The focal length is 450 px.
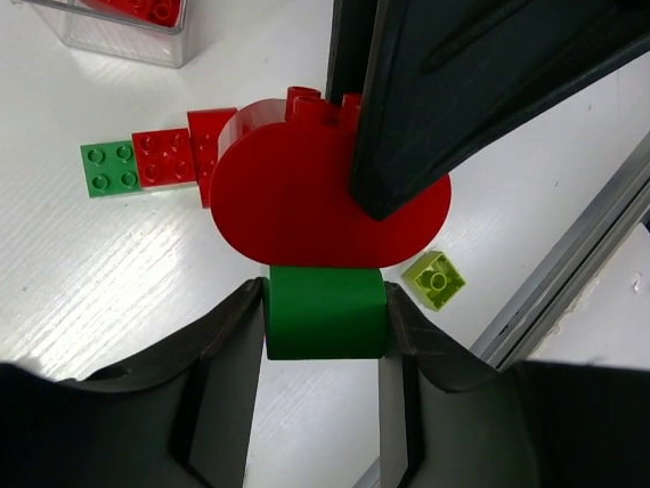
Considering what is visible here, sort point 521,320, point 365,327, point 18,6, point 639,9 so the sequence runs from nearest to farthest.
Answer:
point 639,9
point 365,327
point 18,6
point 521,320

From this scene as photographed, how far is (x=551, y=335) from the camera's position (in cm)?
37.1

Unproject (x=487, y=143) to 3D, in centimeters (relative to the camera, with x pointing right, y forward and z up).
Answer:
(3.9, 10.5, 2.4)

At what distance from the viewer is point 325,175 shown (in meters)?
0.111

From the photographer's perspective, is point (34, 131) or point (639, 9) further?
point (34, 131)

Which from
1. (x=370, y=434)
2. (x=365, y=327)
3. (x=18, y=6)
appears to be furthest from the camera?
(x=370, y=434)

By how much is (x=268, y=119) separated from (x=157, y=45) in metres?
0.228

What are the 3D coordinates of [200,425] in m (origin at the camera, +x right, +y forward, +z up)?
(-0.023, 0.081, -0.033)

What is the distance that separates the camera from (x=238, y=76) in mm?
306

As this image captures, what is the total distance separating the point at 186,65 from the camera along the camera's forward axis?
0.297 meters

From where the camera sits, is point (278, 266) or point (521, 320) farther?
point (521, 320)

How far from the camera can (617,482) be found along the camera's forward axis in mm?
29

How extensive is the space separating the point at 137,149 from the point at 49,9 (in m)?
0.111

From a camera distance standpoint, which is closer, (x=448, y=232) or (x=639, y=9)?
(x=639, y=9)

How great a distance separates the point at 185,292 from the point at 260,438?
0.117m

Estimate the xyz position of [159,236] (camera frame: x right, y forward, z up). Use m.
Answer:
(-0.109, 0.295, 0.005)

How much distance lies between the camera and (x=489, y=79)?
10.0 cm

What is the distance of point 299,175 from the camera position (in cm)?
11.1

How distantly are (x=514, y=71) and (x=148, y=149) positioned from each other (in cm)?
21.3

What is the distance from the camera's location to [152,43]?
0.954ft

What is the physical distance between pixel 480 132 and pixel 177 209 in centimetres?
23.6

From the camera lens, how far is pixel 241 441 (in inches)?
4.49

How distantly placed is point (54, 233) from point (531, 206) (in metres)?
0.354
